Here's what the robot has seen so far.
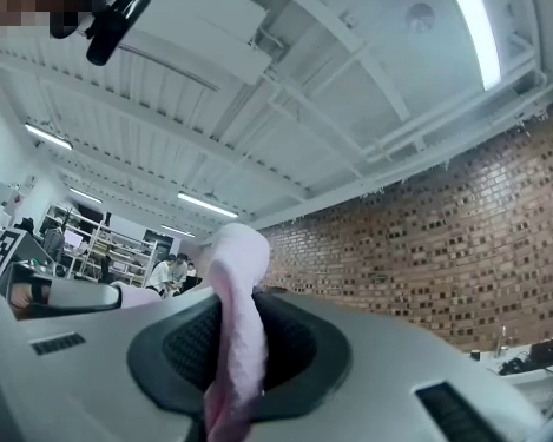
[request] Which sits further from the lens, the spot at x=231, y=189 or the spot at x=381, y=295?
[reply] The spot at x=231, y=189.
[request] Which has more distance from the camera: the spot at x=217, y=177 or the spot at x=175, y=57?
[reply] The spot at x=217, y=177.
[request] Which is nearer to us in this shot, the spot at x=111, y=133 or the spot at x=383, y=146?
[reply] The spot at x=383, y=146.
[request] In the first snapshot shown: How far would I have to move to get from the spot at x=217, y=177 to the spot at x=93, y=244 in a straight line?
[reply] 4.3m.
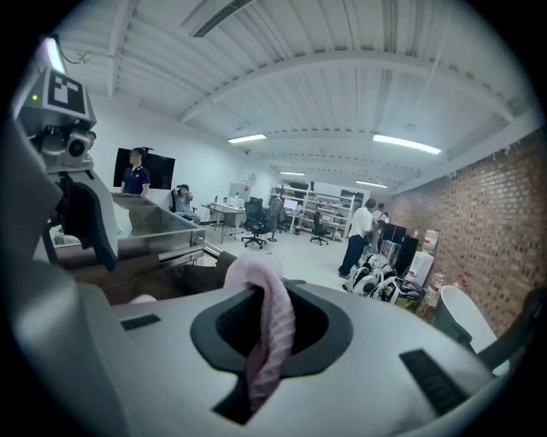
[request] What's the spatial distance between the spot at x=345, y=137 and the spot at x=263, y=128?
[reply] 2.0m.
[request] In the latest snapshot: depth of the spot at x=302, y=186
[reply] 5.1m.
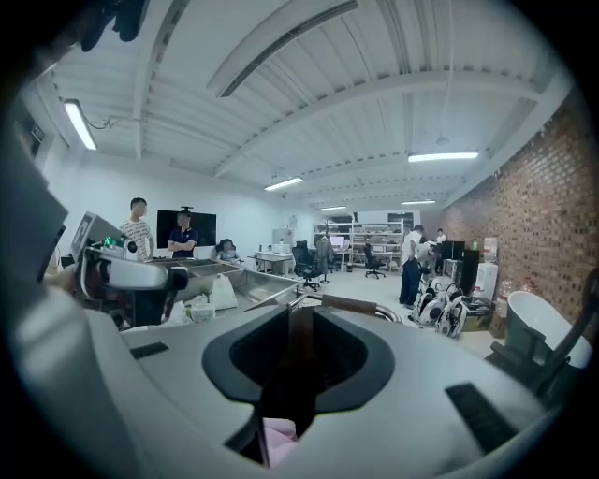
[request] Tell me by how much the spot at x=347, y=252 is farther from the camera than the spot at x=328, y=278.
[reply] 0.9m.
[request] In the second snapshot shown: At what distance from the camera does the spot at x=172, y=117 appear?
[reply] 2.2m.
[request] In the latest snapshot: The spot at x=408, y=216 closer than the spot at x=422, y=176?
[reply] No.
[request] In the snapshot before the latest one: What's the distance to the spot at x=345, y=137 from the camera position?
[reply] 2.2m.
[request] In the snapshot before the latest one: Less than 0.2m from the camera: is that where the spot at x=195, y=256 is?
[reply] No.
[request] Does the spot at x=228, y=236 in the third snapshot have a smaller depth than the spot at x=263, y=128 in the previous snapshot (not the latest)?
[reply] No.
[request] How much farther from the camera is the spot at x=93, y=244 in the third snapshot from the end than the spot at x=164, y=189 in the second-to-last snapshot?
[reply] 1.0m.
